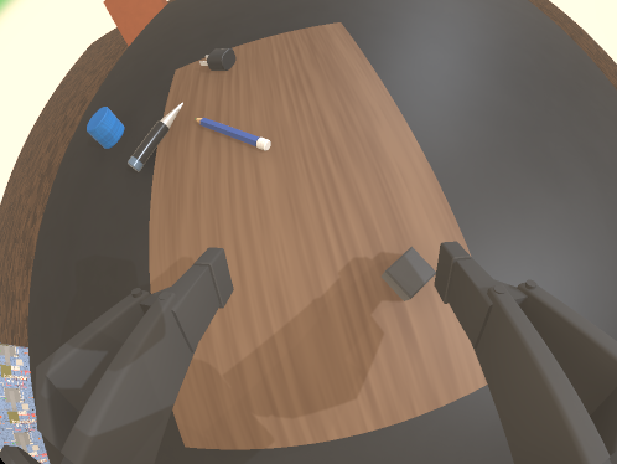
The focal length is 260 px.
Compare the depth of the pencil @ (236, 133) and the spot at (81, 186); which is closer to the camera?
the pencil @ (236, 133)
Which is the more faraway one, the block @ (408, 274) or the marker @ (153, 140)?
the marker
Let me know the depth of the spot at (183, 196). Measure in inches.
~8.0 inches
